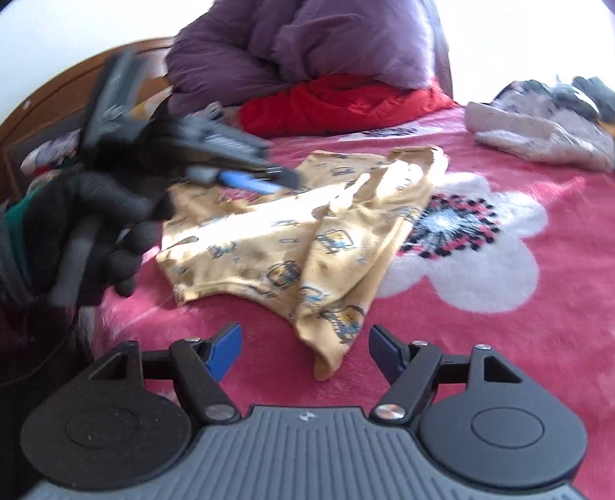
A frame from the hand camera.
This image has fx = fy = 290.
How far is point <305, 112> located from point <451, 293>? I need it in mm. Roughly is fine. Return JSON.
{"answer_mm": 580}
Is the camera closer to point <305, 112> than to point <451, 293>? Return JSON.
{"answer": false}
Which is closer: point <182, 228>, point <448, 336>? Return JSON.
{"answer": "point <448, 336>"}
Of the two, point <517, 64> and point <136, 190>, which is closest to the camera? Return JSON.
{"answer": "point <136, 190>"}
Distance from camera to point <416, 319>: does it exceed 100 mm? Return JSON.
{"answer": true}
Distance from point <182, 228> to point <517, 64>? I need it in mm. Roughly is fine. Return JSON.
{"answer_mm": 2882}
